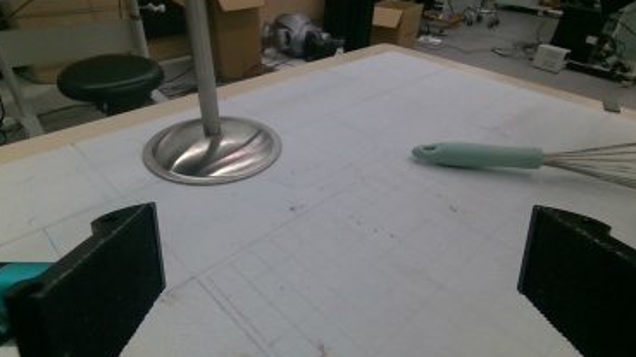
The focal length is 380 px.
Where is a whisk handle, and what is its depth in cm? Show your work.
Location: (478, 154)
Opposite edges: (412, 151), (543, 160)
Size in pixels = sqrt((543 - 412)^2 + (160 - 151)^2) = 131 px
Physical size ≈ 12.8 cm
Depth = focal length * physical size / size in pixels = 380 * 12.8 / 131 = 37.1 cm
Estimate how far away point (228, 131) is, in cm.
42.8
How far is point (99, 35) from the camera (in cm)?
171.8
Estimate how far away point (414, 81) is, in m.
0.603
